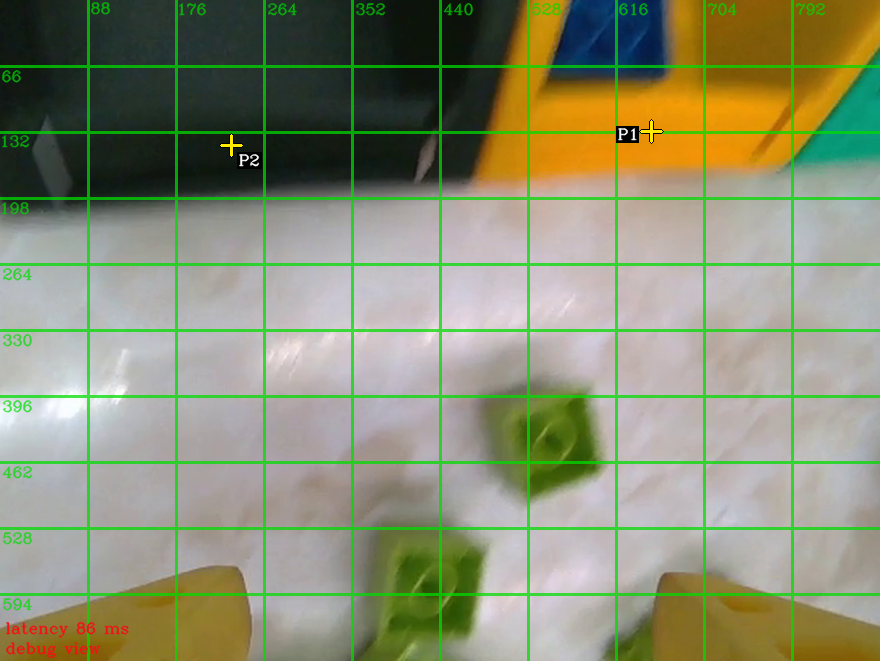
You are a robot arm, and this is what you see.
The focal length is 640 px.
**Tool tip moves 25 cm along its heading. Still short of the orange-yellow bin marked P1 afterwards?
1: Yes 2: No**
2

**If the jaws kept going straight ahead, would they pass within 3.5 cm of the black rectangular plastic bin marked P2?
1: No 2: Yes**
1

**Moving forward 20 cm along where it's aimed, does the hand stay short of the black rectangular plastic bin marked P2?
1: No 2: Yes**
1

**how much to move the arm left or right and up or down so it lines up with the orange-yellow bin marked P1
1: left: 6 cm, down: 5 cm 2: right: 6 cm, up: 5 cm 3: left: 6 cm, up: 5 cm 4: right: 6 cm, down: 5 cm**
2

